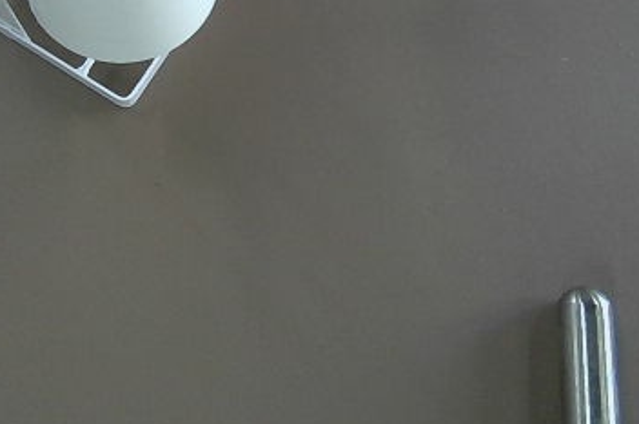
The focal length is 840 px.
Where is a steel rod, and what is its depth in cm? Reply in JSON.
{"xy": [592, 408], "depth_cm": 37.6}
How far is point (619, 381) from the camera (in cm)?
39.6
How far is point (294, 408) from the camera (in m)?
0.38
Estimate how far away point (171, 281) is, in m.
0.39
